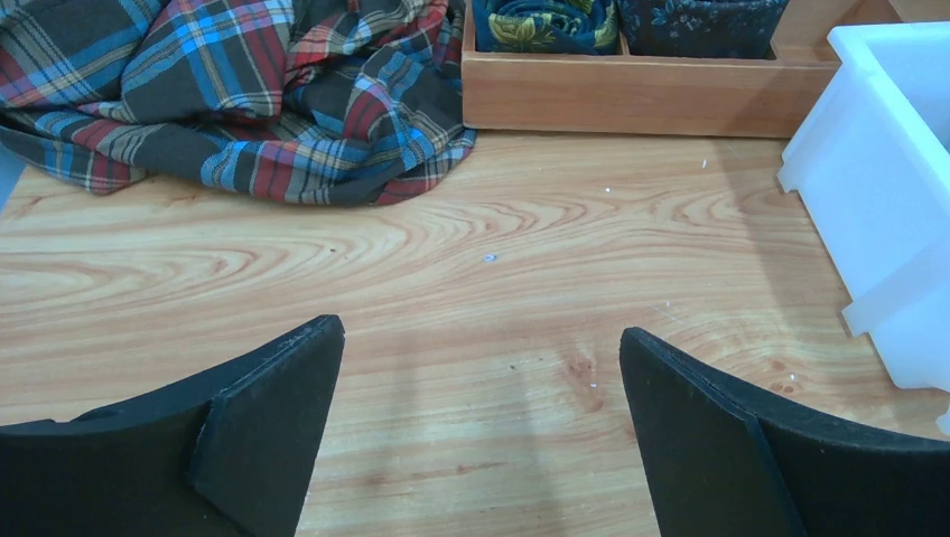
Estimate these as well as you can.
Operator: To grab the white bin near (865, 156), should the gripper move toward the left or right side of the image?
[1] left
[2] right
Robot: [2]
Operator: If the image were rotated 180 degrees, which side would the plaid cloth near (281, 100) be on, right or left?
[1] left
[2] right
Robot: [2]
Operator: Should a centred tool travel away from or towards the left side of the frame to grab the white bin near (865, 156)?
[1] towards
[2] away from
Robot: [2]
